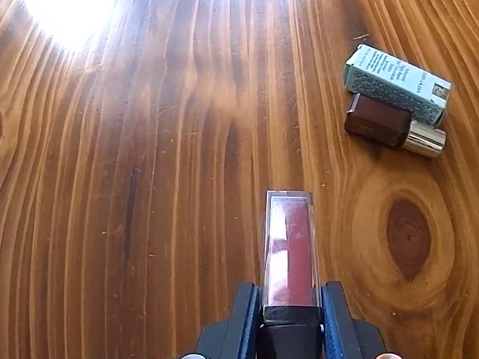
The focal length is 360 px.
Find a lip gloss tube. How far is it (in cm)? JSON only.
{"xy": [290, 332], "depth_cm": 9.8}
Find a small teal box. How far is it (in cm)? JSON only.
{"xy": [379, 75], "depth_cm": 20.2}
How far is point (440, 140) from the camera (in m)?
0.193
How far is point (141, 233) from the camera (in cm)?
19.1
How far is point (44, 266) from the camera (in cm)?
18.2
